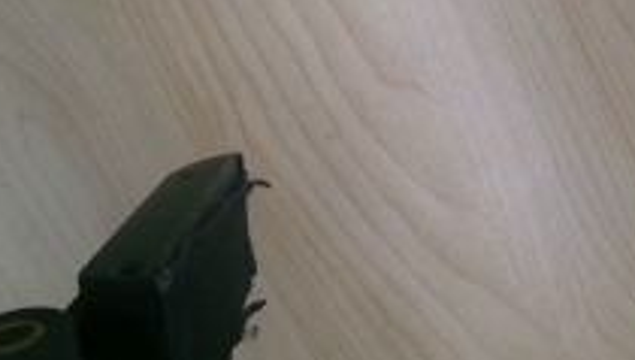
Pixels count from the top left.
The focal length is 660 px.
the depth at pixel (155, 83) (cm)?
Pixel (155, 83) sits about 23.8 centimeters away.
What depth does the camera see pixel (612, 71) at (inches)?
It's about 9.6 inches away.
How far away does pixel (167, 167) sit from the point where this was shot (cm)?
It's 24.2 centimeters away.
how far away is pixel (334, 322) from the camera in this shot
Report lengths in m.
I'd say 0.255 meters.
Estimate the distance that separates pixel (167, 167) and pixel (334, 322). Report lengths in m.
Estimated: 0.085 meters.
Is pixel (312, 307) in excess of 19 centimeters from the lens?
yes
